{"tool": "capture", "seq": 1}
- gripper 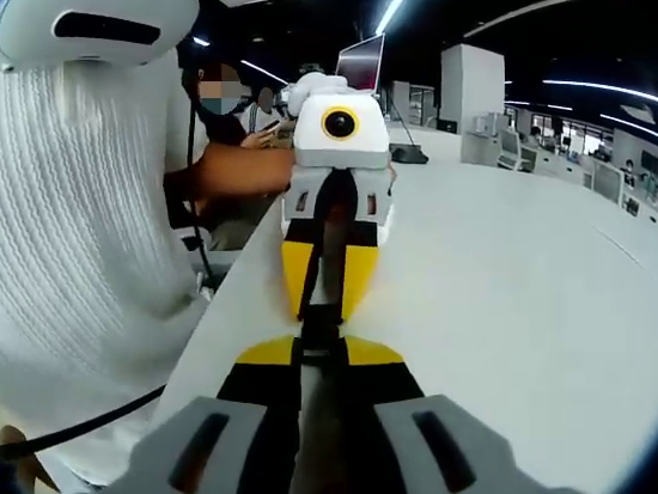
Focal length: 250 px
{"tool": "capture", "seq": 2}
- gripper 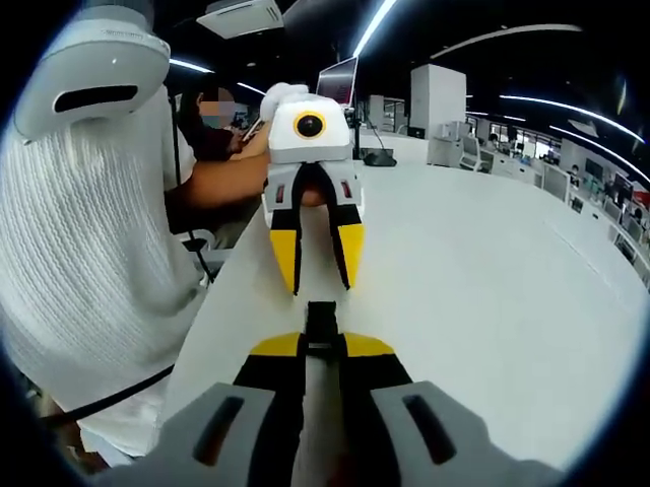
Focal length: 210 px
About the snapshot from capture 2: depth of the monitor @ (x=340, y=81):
72.4 cm
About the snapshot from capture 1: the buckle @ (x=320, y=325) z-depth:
14.7 cm
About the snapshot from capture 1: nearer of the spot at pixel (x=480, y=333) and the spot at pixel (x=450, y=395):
The spot at pixel (x=450, y=395)
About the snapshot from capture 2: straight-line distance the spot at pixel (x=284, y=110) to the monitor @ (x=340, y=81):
81.6 cm
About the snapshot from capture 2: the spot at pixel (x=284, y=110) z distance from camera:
15.5 cm
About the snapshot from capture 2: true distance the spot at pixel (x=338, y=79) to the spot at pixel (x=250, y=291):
94.9 cm
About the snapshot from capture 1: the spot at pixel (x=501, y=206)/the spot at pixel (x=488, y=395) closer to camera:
The spot at pixel (x=488, y=395)
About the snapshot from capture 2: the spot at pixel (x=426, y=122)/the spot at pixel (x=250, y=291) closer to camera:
The spot at pixel (x=250, y=291)
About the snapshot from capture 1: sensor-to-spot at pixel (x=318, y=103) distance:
18.4 cm
